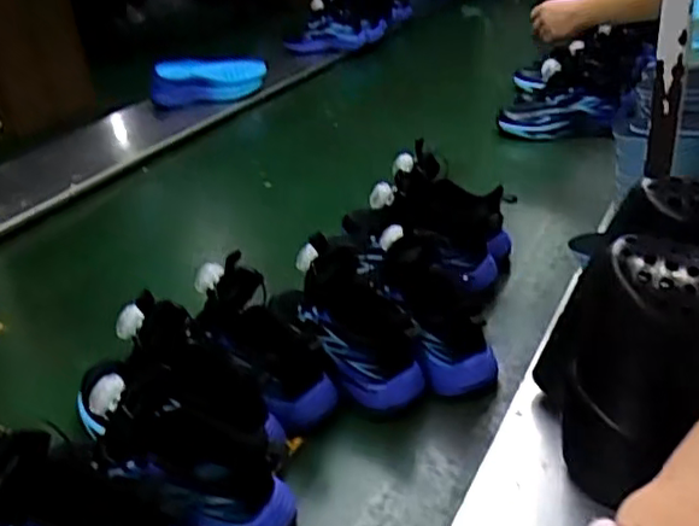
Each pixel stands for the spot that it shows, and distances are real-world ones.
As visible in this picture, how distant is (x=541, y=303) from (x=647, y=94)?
24.2 centimetres

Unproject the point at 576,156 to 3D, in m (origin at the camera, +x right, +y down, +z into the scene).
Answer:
(0.386, -0.181, 1.265)

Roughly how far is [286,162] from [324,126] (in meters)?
0.12

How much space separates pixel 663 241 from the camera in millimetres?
475

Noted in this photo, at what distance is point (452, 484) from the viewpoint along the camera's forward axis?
59.8cm

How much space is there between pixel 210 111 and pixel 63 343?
58.2 centimetres

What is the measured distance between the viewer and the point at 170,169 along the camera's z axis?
128.2cm

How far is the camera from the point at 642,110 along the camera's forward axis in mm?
760

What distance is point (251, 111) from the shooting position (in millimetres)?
1443

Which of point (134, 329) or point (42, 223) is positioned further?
point (42, 223)

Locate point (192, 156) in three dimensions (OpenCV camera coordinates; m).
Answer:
(-0.277, -0.188, 1.313)

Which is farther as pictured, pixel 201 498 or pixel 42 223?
pixel 42 223

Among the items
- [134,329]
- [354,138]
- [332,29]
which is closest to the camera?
[134,329]

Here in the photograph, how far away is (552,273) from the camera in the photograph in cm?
85.9

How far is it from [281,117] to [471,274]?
2.419 ft

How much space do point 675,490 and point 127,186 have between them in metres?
1.13

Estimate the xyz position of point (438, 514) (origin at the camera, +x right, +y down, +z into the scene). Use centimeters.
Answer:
(6.8, 19.4, 57.4)

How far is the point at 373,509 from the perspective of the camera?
580 mm

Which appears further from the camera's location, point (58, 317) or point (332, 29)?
point (332, 29)

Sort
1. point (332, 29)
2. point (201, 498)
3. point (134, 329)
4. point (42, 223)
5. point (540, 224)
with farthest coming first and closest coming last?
point (332, 29) > point (42, 223) > point (540, 224) > point (134, 329) > point (201, 498)

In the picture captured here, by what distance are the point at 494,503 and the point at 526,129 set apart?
0.86m

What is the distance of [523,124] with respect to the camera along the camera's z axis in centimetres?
128.3

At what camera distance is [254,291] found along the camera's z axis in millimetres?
696
